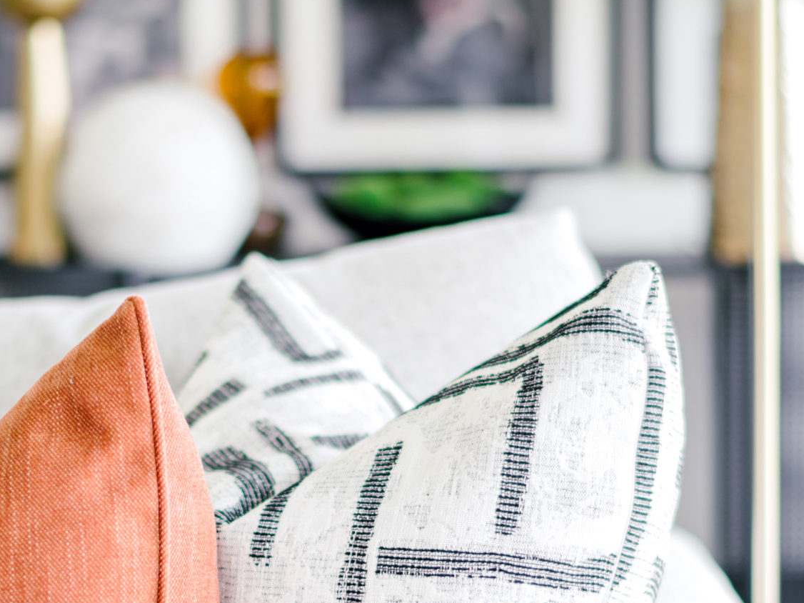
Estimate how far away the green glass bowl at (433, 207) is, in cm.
213.1
